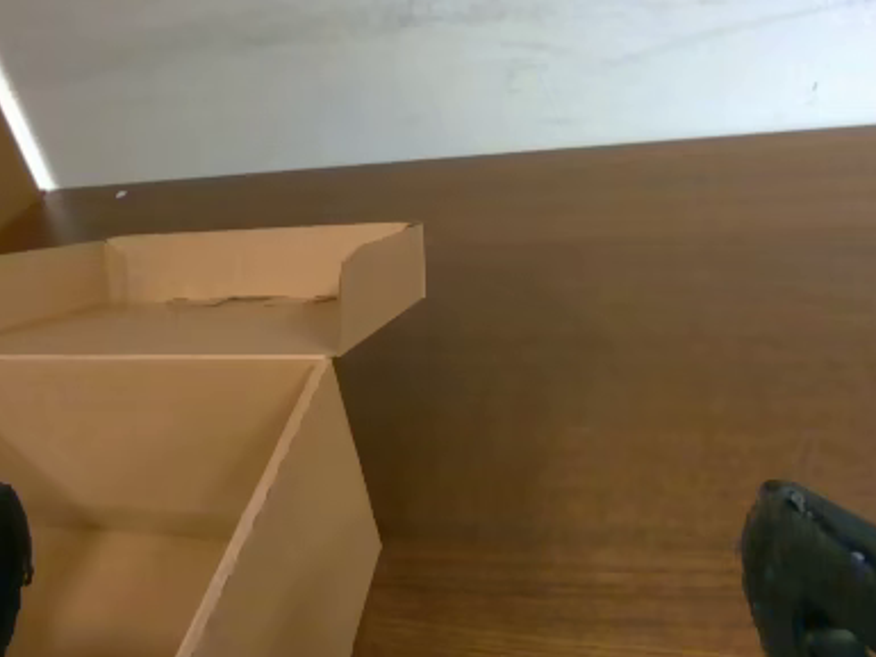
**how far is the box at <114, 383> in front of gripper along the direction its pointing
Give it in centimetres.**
About 17.1 cm.

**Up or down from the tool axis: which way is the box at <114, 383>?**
The gripper should go down.

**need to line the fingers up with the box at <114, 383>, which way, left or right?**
Easy: left.

